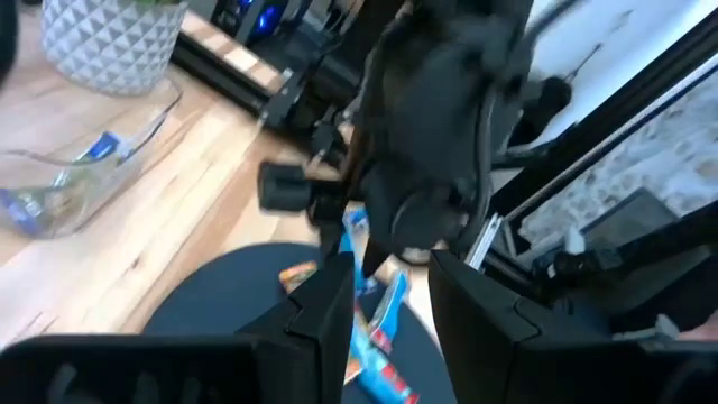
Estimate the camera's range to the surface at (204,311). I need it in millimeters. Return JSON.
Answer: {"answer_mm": 344}
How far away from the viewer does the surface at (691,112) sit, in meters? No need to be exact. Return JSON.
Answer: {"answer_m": 2.19}
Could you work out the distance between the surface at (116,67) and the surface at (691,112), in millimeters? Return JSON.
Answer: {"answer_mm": 2928}
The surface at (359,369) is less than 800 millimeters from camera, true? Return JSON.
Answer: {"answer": true}
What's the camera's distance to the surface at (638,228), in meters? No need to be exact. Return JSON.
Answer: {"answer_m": 2.02}
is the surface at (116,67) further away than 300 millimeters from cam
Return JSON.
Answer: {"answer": true}
